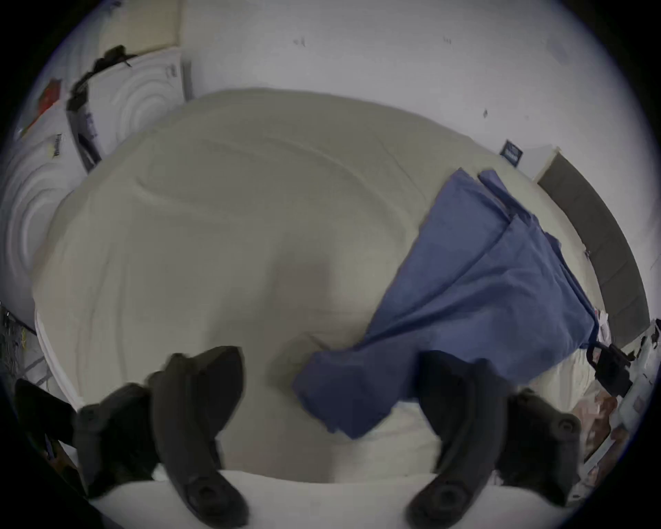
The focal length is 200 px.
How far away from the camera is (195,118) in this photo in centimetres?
39.3

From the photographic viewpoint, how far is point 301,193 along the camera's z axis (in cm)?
20.8

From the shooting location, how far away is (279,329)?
0.13 meters

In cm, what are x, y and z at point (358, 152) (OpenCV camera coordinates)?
(4.5, -18.8, 28.9)

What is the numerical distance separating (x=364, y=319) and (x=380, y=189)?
169mm

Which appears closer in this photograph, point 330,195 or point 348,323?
point 348,323

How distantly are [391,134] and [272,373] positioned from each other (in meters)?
0.50

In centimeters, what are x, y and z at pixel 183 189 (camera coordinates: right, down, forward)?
(-19.5, -10.0, 19.8)

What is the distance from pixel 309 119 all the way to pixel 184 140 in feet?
0.97

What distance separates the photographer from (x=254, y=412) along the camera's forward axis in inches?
3.97

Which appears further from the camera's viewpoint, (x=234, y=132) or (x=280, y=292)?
(x=234, y=132)

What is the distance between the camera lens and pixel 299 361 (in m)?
0.12

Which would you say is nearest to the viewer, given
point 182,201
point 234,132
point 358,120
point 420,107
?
point 182,201

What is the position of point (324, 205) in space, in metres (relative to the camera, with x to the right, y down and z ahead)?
(-0.007, -0.064, 0.201)

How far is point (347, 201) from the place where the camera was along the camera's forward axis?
0.687 ft

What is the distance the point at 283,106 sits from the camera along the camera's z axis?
1.495 feet

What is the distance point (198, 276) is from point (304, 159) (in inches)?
8.22

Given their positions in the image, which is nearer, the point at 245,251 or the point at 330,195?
the point at 245,251

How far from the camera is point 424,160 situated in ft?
1.05

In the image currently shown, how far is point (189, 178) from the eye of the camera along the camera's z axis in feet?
0.70

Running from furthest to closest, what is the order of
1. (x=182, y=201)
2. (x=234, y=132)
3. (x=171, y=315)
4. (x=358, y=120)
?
(x=358, y=120)
(x=234, y=132)
(x=182, y=201)
(x=171, y=315)

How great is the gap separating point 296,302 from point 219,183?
0.19m

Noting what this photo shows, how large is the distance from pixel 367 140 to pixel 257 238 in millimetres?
308
